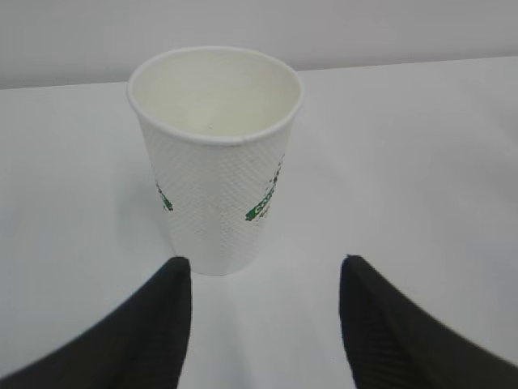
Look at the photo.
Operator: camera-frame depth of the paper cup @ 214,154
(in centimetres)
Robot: 16.4 cm, roughly.
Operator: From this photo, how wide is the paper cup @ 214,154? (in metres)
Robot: Maybe 0.071 m.
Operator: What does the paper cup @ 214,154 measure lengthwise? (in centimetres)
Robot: Best guess, 11.1 cm.
